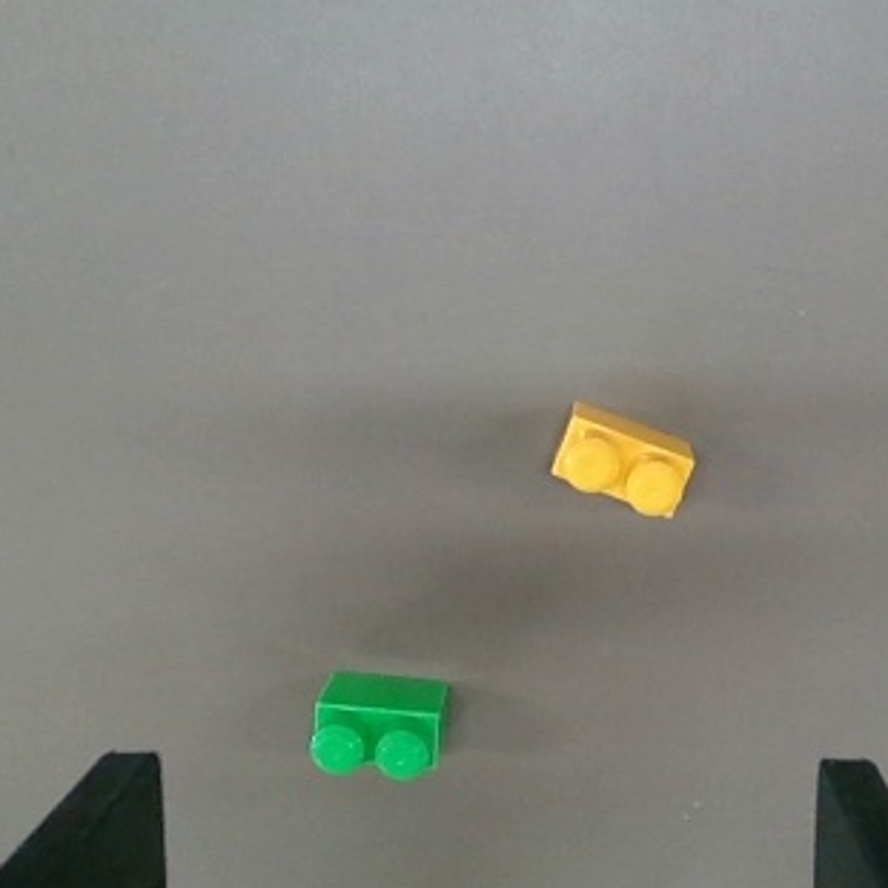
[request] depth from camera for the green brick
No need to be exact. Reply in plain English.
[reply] Close to 0.55 m.
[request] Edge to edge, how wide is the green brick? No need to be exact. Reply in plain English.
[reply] 0.07 m
